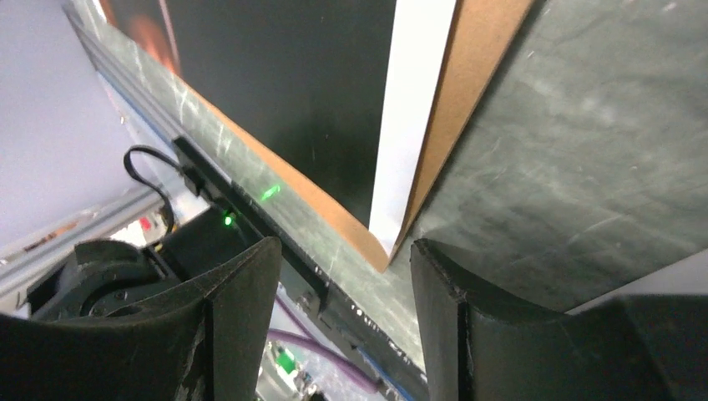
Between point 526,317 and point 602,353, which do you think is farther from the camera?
point 526,317

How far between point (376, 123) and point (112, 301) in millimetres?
218

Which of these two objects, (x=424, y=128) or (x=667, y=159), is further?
(x=424, y=128)

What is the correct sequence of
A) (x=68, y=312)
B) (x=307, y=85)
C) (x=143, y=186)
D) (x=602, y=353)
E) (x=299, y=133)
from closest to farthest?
1. (x=602, y=353)
2. (x=307, y=85)
3. (x=299, y=133)
4. (x=68, y=312)
5. (x=143, y=186)

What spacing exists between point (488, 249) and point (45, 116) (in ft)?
1.708

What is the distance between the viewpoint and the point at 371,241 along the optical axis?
166mm

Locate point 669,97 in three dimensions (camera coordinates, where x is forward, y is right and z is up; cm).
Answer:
(6.4, 5.5, 1.8)

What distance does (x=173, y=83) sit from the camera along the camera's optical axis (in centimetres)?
26.8

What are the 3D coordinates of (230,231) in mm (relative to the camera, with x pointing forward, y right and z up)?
(294, -106, -27)

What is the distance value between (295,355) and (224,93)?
23.14 inches

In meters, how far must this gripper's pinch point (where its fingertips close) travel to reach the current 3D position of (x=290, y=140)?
0.059

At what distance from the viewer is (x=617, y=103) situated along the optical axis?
0.071 meters

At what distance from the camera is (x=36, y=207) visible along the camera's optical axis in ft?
1.602

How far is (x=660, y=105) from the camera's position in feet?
0.216

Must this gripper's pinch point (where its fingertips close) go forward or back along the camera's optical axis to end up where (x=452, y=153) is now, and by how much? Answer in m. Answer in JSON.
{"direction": "back", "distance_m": 0.040}

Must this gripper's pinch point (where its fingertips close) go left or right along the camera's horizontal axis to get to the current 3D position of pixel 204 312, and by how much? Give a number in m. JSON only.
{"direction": "left", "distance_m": 0.028}

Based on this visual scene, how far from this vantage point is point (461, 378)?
0.077 m

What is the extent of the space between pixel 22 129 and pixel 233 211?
315 mm

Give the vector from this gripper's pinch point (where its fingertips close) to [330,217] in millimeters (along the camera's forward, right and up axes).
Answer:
(39, -10, 9)

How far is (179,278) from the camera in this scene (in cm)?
27.0

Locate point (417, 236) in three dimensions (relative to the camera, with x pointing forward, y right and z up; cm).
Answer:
(15.0, 2.3, -1.5)

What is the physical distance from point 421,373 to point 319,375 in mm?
379

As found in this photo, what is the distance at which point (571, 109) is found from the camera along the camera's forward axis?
7.8 centimetres

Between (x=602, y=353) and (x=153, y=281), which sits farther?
(x=153, y=281)

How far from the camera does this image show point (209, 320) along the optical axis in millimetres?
79

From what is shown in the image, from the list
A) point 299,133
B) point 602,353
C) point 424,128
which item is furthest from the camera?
point 299,133

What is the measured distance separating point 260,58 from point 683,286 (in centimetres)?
15.4
